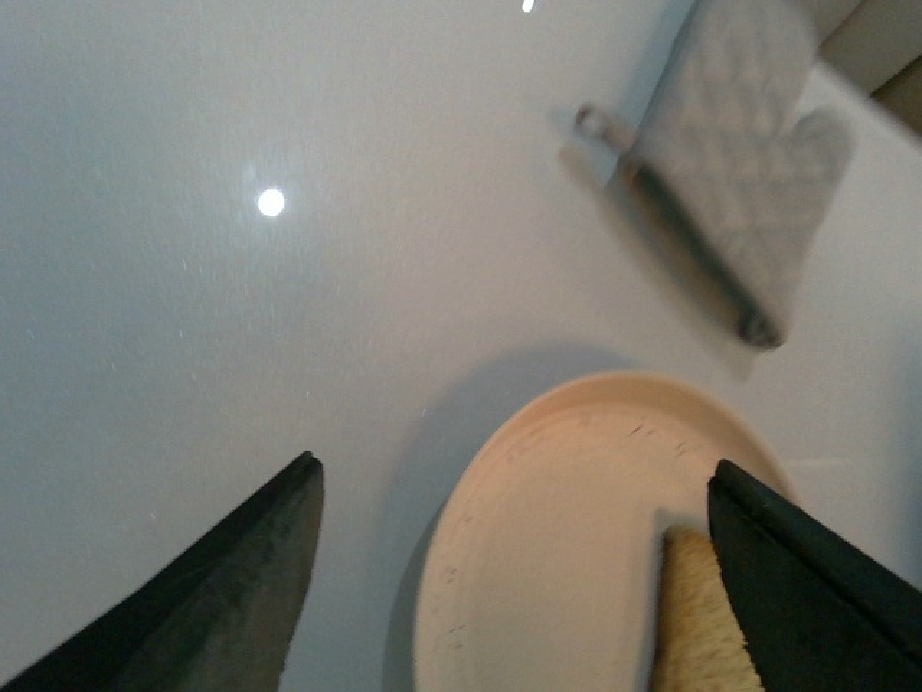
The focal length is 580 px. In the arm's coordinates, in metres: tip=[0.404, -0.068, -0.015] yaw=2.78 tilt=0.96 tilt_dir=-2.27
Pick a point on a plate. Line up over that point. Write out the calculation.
Plate: pixel (576, 521)
Going straight down, the gripper lands at: (313, 523)
Gap right in the image ≈ 0.118 m
Gap up in the image ≈ 0.006 m
Image right, in the arm's axes = (cos(yaw), sin(yaw)) = (cos(2.78), sin(2.78)) = (-0.935, 0.354)
Image up, in the arm's axes = (-sin(yaw), cos(yaw)) = (-0.354, -0.935)
Move = gap right × image right + gap up × image up = 0.118 × (-0.935, 0.354) + 0.006 × (-0.354, -0.935) = (-0.112, 0.036) m
Target = tip + move = (0.404, -0.068) + (-0.112, 0.036) = (0.292, -0.032) m
Length of the move = √((-0.112)² + 0.036²) = 0.118 m
Lined up before moving (within 0.02 m)? 0.118 ≥ 0.02, so no
